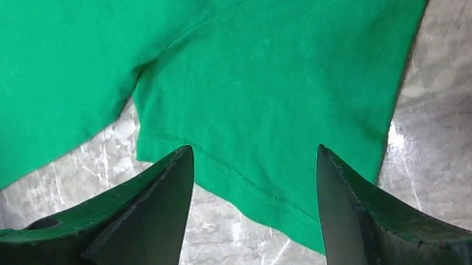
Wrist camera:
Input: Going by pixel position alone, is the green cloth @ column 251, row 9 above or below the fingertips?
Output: above
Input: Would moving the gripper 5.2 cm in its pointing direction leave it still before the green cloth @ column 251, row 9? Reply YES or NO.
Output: YES
